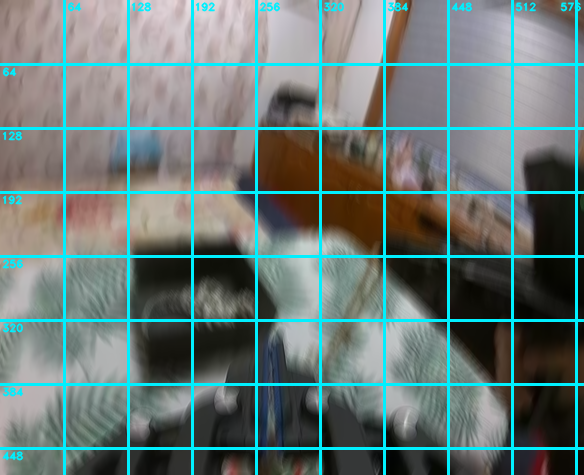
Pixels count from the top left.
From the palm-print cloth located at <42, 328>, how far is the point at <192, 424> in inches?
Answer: About 11.1 inches
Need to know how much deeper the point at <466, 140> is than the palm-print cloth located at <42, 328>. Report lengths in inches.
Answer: About 48.7 inches
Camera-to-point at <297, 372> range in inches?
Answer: About 3.6 inches
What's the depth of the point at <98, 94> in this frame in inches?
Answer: About 54.7 inches
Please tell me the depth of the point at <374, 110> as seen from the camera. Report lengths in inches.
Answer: About 73.8 inches
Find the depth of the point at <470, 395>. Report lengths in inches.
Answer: About 11.1 inches
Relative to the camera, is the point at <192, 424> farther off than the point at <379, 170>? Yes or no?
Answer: No
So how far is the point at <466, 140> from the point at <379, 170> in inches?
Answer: About 24.7 inches
